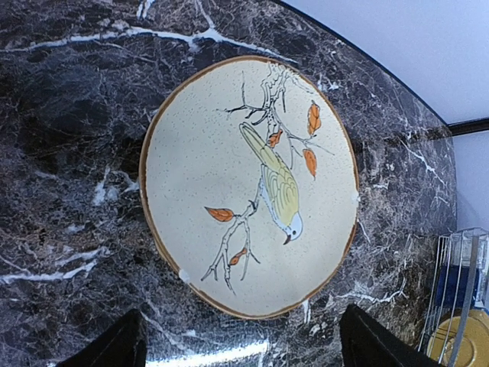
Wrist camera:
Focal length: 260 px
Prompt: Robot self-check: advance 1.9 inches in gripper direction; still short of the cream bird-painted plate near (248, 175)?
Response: yes

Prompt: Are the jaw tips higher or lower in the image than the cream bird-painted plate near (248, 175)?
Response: lower

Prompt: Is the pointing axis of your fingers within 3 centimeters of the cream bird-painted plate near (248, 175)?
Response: yes

